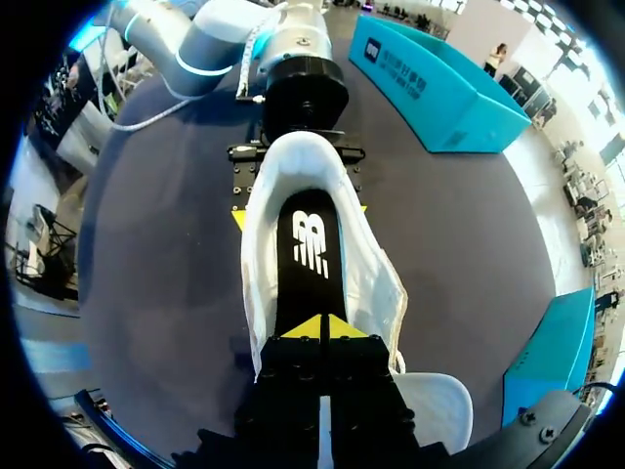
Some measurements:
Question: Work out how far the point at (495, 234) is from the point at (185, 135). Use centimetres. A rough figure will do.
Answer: approx. 54 cm

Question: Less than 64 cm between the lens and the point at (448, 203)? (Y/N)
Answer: Y

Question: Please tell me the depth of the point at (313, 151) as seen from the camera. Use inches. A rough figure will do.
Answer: approx. 5 in

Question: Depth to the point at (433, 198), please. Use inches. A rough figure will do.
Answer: approx. 10 in

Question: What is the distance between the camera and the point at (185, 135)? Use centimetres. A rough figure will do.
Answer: approx. 24 cm

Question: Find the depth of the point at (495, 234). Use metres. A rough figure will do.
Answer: approx. 0.26 m

